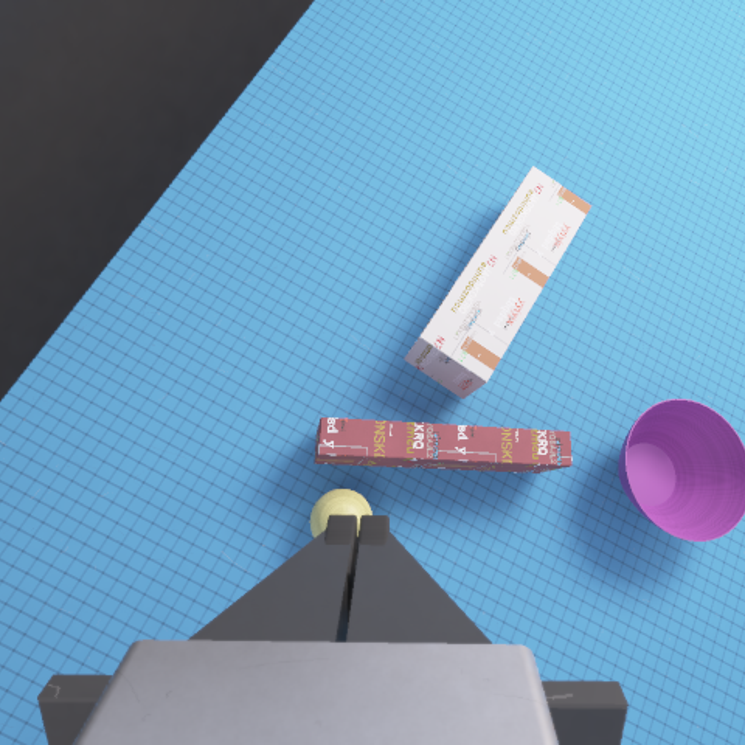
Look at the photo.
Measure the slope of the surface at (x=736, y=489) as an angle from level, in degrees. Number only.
69
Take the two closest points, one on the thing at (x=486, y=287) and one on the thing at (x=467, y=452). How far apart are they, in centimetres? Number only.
4
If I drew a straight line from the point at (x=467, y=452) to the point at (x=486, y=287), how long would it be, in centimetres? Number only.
16
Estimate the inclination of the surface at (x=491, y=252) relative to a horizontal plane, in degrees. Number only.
0
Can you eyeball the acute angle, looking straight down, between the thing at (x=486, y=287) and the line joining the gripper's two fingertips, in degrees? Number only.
59
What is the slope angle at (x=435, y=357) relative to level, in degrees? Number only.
89
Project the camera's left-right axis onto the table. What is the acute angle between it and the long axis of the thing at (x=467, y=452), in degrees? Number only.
2
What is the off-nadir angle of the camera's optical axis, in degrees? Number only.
17
